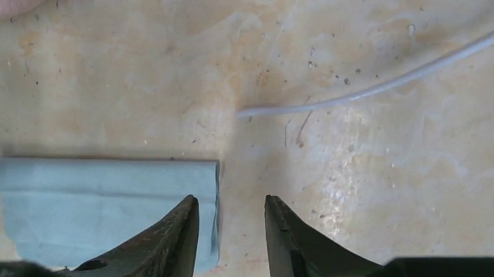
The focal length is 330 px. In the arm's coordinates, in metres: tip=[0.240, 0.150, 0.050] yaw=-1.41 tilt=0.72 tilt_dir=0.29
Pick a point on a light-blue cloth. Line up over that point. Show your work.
Light-blue cloth: pixel (70, 210)
Going straight down, the gripper lands at: (241, 181)
Error right in the picture ~ -0.106 m
Error up in the picture ~ -0.022 m
Picture right, in the arm's axes = (cos(yaw), sin(yaw)) = (cos(-1.41), sin(-1.41)) = (0.160, -0.987)
Picture up, in the arm's axes = (-sin(yaw), cos(yaw)) = (0.987, 0.160)
Move = error right * picture right + error up * picture up = -0.106 * (0.160, -0.987) + (-0.022) * (0.987, 0.160) = (-0.039, 0.101) m
Goal = tip + move = (0.240, 0.150) + (-0.039, 0.101) = (0.201, 0.251) m
Distance to move = sqrt((-0.039)**2 + 0.101**2) = 0.108 m
Lined up already (within 0.02 m)? 0.108 >= 0.02, so no
